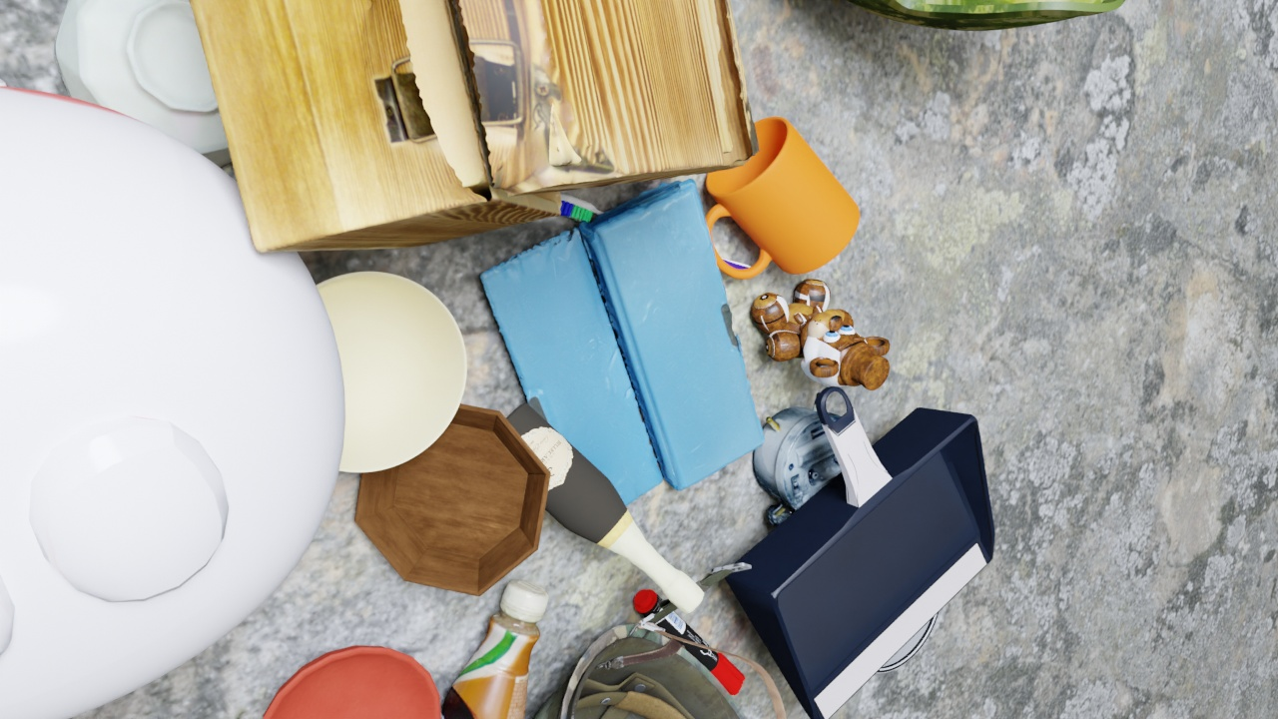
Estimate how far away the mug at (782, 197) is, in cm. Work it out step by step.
Edges: (782, 117), (783, 271)
Actual size ≈ 11.8 cm
Size in pixels = sqrt((783 - 782)^2 + (271 - 117)^2) = 154 px
Focal length ≈ 920 px
Depth = focal length * actual size / size in pixels = 920 * 11.8 / 154 = 70.5 cm
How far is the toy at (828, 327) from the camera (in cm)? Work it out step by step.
Edges: (767, 292), (874, 390)
Actual size ≈ 11.6 cm
Size in pixels = sqrt((874 - 767)^2 + (390 - 292)^2) = 145 px
Depth = focal length * actual size / size in pixels = 920 * 11.6 / 145 = 73.6 cm
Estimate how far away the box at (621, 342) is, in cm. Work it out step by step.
Edges: (583, 224), (689, 488)
Actual size ≈ 21.2 cm
Size in pixels = sqrt((689 - 583)^2 + (488 - 224)^2) = 284 px
Depth = focal length * actual size / size in pixels = 920 * 21.2 / 284 = 68.7 cm
